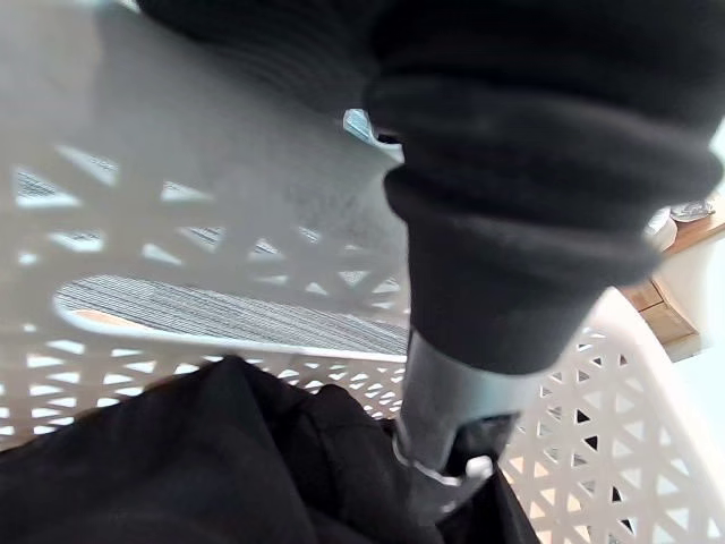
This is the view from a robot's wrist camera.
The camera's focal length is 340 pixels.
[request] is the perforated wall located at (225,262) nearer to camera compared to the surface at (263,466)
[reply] yes
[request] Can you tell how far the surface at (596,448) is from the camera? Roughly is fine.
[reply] 16cm
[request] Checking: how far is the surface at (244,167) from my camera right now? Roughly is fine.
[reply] 6cm
